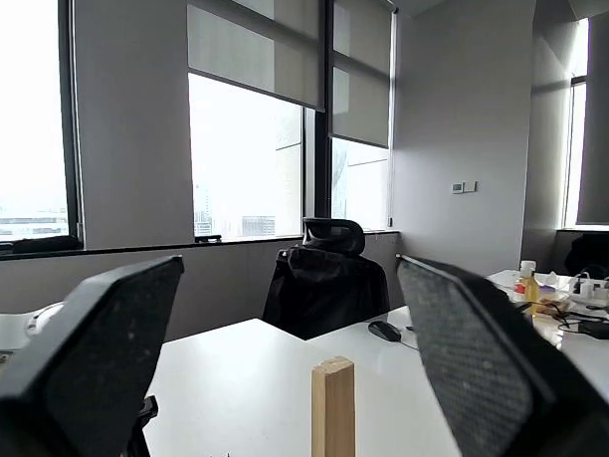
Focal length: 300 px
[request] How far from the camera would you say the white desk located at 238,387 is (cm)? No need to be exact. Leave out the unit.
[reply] 61
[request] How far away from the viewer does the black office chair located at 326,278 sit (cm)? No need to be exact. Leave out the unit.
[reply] 104
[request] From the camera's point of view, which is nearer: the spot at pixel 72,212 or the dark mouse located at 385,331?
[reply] dark mouse located at 385,331
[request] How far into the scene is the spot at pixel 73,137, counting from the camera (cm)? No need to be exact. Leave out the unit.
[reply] 126
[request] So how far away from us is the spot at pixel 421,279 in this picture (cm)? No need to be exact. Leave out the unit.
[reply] 9
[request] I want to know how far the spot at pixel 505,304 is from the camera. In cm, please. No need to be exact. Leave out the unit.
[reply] 7
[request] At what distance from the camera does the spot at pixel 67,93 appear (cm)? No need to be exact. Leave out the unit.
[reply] 127
